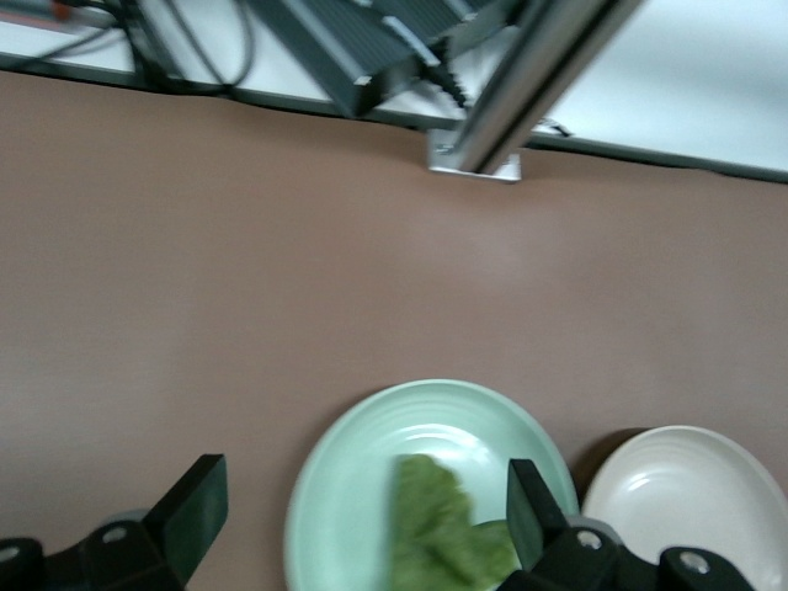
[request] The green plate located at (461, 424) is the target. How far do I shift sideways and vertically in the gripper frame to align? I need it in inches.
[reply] It's 2.2in right and 1.7in down.
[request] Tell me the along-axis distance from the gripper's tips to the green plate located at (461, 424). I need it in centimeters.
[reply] About 17.8cm, forward only.
